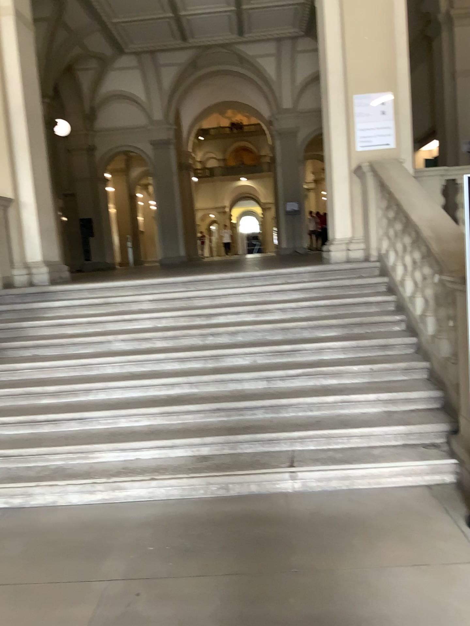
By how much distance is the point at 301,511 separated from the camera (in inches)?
120

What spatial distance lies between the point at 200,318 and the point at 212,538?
8.06 ft

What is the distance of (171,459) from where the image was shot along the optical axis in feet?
11.7

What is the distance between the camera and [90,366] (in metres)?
4.52

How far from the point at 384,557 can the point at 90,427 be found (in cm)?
221

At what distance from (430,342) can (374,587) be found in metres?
2.22

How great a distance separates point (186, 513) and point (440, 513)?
146 cm

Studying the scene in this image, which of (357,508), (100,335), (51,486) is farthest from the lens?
(100,335)

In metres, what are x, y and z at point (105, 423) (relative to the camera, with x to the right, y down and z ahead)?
(-0.95, 0.86, 3.86)

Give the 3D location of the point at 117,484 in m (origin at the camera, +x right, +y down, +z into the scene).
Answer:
(-0.77, 1.17, 3.44)

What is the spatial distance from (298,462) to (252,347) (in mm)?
1310

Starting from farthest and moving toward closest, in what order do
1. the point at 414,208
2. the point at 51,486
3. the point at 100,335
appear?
the point at 100,335
the point at 414,208
the point at 51,486

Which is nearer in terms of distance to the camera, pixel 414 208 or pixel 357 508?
pixel 357 508

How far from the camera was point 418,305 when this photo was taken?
4.37 metres

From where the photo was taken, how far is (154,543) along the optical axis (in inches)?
111

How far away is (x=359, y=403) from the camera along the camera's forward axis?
3.82 meters

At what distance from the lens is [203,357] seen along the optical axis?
179 inches

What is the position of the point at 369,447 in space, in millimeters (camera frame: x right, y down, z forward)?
(900, 939, 3471)

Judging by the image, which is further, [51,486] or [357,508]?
[51,486]

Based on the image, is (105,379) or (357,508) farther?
(105,379)

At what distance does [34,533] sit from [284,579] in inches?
59.8

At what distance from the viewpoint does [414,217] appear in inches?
170

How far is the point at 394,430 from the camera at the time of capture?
11.8ft
